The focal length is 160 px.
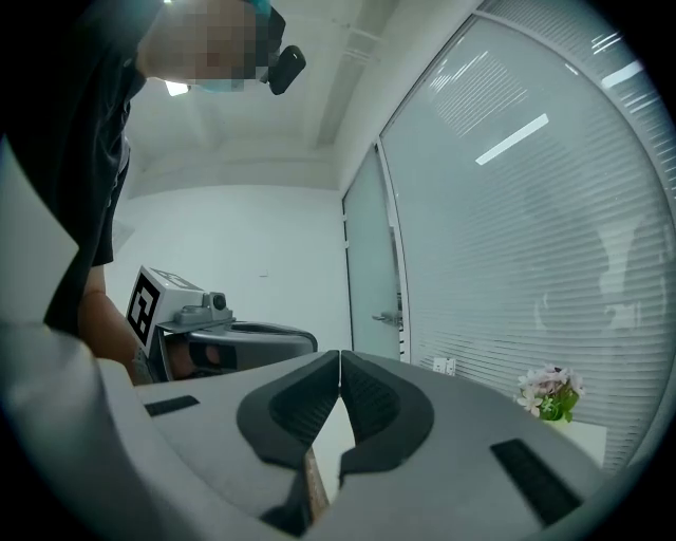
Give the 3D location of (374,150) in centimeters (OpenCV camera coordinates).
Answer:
(29.0, -98.9, 112.0)

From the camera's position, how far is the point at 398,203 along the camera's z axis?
0.924m

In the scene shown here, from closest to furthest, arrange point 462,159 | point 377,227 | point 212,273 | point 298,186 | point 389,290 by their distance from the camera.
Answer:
point 462,159 → point 389,290 → point 377,227 → point 212,273 → point 298,186

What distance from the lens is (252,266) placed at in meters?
1.581

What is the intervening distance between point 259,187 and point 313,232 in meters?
0.911

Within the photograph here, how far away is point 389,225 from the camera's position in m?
0.983

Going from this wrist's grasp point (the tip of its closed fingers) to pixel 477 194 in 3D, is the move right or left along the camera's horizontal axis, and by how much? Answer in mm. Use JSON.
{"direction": "right", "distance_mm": 531}

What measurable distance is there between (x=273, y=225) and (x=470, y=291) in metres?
1.837

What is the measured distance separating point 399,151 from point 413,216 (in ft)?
1.530

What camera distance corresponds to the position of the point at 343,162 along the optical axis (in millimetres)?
1785

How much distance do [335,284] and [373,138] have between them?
1.479 m

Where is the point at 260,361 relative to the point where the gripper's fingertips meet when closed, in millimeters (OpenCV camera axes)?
(-56, 20, 3)

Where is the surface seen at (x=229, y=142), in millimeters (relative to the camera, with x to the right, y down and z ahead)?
(-1631, -1912, 1708)

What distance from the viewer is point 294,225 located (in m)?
1.774

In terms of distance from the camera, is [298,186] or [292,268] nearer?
[292,268]

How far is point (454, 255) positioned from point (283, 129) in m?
2.695

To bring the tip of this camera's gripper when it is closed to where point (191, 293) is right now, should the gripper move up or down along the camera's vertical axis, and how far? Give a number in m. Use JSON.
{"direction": "up", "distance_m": 0.029}

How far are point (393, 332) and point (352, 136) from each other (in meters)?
1.991

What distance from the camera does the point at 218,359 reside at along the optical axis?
105 millimetres

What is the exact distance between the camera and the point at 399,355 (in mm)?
878

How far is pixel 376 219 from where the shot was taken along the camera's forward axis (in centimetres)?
116.2

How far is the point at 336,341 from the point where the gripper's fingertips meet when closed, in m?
1.765

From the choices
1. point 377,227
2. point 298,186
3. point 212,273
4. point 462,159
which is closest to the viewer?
point 462,159

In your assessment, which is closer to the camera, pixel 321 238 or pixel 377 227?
pixel 377 227

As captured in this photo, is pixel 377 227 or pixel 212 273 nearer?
pixel 377 227

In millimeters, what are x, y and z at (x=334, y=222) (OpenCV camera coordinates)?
(-61, -591, 1917)

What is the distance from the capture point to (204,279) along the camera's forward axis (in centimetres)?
140.3
